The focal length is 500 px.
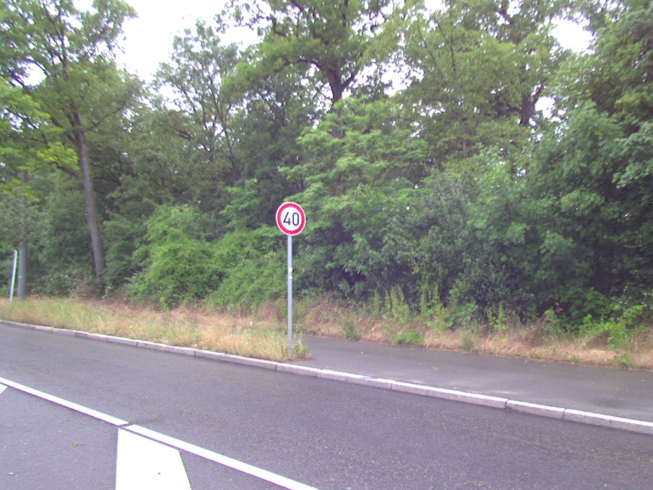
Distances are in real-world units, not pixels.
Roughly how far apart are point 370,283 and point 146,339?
6576 millimetres

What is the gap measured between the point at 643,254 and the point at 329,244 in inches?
343

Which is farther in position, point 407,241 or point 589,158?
point 407,241

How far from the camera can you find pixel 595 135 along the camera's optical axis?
10.4 metres

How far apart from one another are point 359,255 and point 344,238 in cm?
194

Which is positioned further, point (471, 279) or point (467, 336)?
point (471, 279)

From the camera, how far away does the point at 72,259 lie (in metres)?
31.0

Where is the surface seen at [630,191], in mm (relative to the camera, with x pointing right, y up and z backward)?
(7408, 1283, -11912)

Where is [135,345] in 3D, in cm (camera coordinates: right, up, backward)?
(-424, -219, -1134)

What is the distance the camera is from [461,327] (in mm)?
12337

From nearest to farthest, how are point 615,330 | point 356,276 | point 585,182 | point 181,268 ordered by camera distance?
point 615,330 < point 585,182 < point 356,276 < point 181,268

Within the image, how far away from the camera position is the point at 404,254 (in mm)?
13498

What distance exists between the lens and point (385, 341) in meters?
12.2

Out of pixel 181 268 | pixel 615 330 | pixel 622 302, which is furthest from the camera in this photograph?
pixel 181 268

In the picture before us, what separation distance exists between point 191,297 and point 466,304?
1192 cm

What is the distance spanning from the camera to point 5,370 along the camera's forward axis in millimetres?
8203

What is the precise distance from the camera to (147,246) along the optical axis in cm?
2729

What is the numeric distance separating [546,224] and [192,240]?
15.7 meters

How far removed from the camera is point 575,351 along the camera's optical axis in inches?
389

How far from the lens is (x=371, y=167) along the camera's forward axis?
16.3 metres

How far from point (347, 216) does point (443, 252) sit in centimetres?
429

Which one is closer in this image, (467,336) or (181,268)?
(467,336)

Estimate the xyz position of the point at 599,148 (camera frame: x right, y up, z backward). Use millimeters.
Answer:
(5825, 1995, -10453)
